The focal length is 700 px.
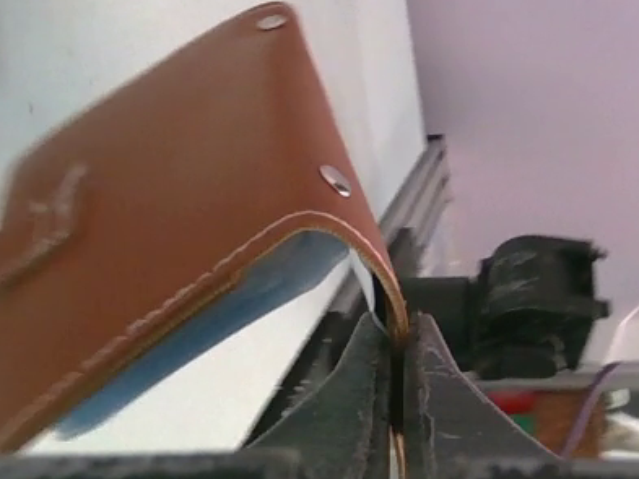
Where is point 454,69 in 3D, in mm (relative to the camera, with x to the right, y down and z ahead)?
(143, -180, 726)

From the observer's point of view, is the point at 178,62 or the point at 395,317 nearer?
the point at 395,317

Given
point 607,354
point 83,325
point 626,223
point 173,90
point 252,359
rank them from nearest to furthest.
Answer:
point 83,325
point 173,90
point 252,359
point 607,354
point 626,223

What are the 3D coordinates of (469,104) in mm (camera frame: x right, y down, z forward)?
(162, -145, 738)

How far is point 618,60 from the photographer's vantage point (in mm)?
669

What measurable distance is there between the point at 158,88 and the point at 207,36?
20mm

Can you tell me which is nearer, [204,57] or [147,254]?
[147,254]

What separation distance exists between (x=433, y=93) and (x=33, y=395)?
26.66 inches

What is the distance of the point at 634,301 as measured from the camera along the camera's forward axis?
416mm

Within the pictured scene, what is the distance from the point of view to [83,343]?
0.117m

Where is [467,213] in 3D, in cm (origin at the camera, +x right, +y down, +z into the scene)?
(17.2, -3.0, 79.3)

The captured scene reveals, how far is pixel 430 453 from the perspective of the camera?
0.075 metres

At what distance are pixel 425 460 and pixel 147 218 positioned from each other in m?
0.076

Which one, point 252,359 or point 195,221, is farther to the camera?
point 252,359

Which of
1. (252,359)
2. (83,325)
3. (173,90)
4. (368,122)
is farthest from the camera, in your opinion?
(368,122)

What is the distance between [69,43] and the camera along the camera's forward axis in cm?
22.9

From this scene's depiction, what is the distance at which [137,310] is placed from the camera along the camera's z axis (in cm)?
11.5

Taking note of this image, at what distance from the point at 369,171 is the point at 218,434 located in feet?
0.883

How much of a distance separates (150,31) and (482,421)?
0.226 metres

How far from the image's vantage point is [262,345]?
1.113 feet

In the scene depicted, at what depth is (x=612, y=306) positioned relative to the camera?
1.366 feet

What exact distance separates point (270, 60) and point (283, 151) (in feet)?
0.113

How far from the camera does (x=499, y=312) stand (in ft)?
1.390
